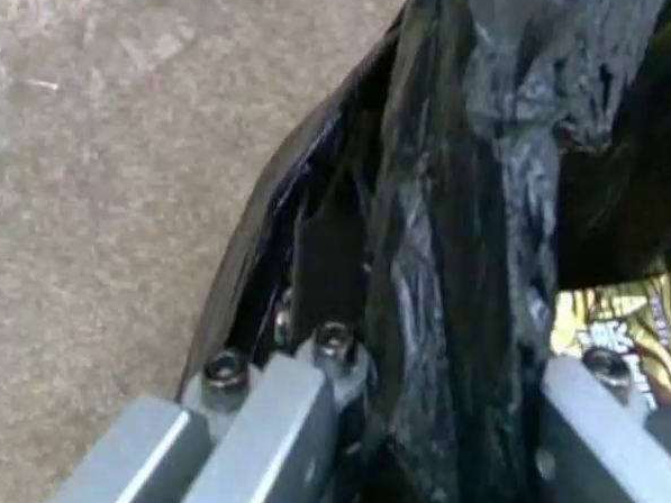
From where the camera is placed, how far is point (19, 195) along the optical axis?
29.9cm

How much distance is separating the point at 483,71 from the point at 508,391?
37 mm

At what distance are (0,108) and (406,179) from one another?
299mm

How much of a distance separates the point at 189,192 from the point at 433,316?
276 mm

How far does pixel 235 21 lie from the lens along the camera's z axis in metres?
0.385

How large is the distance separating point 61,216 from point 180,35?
122 millimetres

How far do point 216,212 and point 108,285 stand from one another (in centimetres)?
7.3

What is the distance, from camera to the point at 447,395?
0.090 metres

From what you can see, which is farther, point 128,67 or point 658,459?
point 128,67

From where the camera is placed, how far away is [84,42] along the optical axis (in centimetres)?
33.5

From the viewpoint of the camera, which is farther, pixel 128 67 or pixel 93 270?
pixel 128 67

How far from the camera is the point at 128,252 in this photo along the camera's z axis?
318 millimetres

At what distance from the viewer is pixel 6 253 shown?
29.1 cm

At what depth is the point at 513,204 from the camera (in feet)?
0.276

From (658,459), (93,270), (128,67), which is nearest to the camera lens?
(658,459)

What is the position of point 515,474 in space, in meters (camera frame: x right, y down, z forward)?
(0.028, 0.026, 0.087)

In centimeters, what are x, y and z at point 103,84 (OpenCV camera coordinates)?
(-14.5, -7.8, 33.4)

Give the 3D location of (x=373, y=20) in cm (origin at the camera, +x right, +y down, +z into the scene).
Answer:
(3.1, -14.2, 44.0)

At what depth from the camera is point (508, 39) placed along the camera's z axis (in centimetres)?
8.6

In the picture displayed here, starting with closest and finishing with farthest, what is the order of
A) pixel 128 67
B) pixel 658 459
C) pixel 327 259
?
1. pixel 658 459
2. pixel 327 259
3. pixel 128 67

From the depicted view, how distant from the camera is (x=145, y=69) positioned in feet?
1.141

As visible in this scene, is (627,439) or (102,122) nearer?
(627,439)

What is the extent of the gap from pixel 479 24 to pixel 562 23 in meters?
0.014
